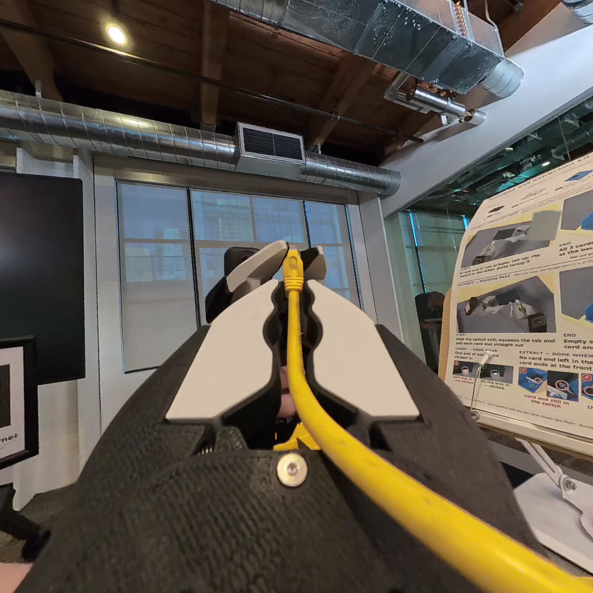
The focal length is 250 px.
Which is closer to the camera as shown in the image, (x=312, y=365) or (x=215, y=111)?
(x=312, y=365)

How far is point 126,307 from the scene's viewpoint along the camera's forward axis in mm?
2544

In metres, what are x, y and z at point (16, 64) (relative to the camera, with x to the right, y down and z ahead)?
(-2.311, -1.916, 2.056)

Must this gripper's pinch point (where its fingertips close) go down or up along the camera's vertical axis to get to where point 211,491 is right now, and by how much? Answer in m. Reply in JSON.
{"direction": "down", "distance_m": 0.044}

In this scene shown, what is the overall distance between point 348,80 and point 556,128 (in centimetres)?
229.2

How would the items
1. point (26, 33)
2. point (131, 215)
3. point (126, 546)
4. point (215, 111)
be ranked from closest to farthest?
point (126, 546)
point (26, 33)
point (215, 111)
point (131, 215)

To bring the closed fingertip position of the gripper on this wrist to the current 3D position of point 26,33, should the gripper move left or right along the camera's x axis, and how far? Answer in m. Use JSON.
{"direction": "left", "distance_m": 1.666}

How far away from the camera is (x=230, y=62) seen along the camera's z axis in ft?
7.456

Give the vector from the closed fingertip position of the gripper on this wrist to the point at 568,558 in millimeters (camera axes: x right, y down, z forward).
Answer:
(302, 296, 129)

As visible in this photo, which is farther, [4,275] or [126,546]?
[4,275]

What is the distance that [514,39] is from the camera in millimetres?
2156

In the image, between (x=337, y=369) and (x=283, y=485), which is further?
(x=337, y=369)

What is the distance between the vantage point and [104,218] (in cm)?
253.5

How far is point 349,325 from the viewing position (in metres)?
0.095

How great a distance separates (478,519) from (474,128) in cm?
342.1

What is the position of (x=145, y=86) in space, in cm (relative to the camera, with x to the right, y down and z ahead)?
(-142.6, -198.9, 235.1)

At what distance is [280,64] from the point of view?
7.673 ft

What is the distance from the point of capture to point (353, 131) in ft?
10.624

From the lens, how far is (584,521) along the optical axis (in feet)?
1.019

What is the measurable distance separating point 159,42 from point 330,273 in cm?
286.6

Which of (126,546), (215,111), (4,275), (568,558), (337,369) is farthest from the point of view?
(215,111)

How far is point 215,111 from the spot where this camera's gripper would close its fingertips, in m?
2.993

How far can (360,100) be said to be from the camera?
9.292 feet

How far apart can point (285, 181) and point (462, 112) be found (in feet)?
6.632

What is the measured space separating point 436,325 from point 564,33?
9.478ft

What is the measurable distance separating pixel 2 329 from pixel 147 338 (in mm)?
1593

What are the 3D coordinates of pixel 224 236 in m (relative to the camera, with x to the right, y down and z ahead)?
(-0.891, -0.739, 3.075)
